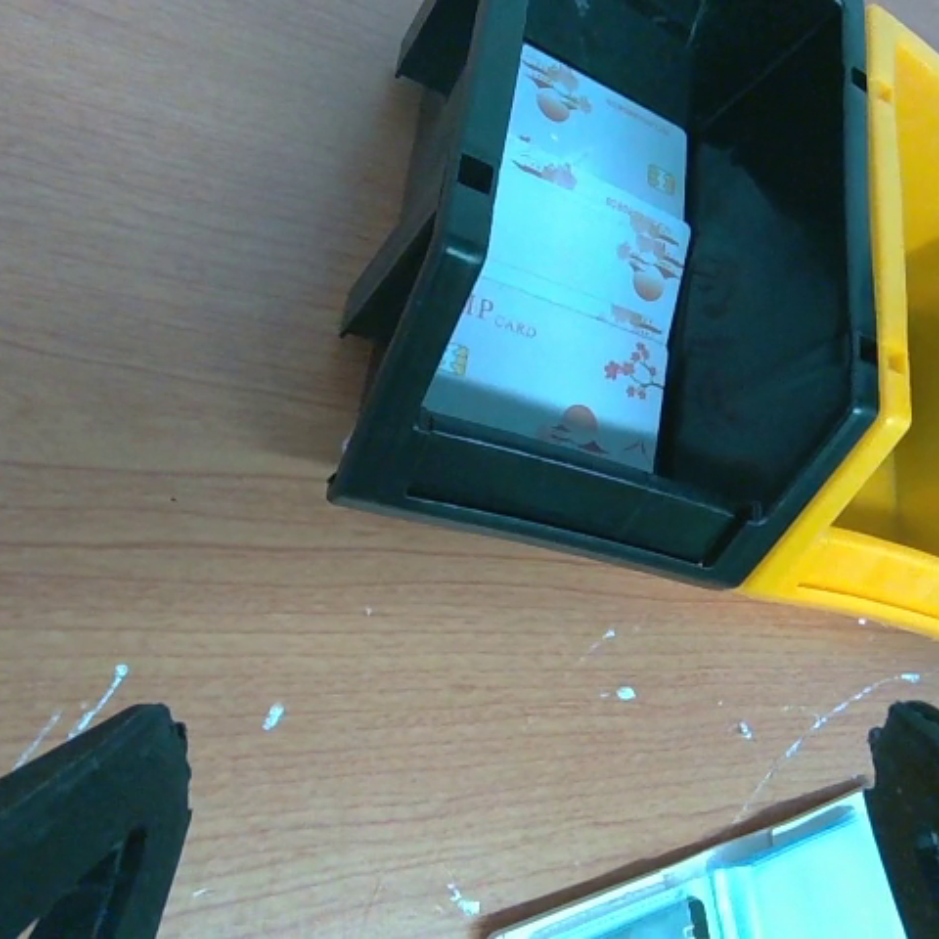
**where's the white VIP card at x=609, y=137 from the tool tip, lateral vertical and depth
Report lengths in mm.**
My fingers reach the white VIP card at x=609, y=137 once I move 29 millimeters right, 66 millimeters up and 212 millimeters forward.

